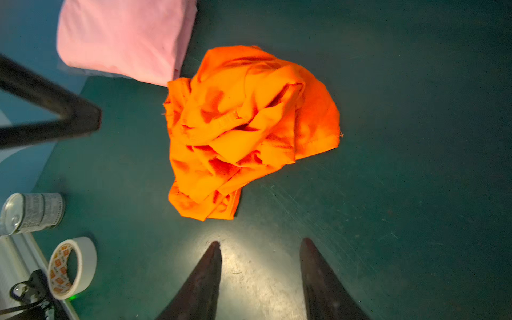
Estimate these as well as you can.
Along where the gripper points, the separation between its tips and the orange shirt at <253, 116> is 124 mm.
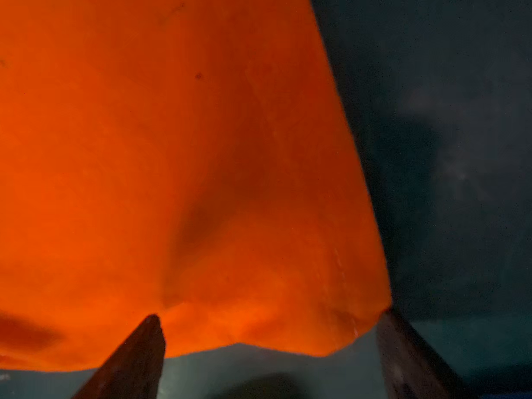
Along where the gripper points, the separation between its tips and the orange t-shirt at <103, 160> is 16 mm.
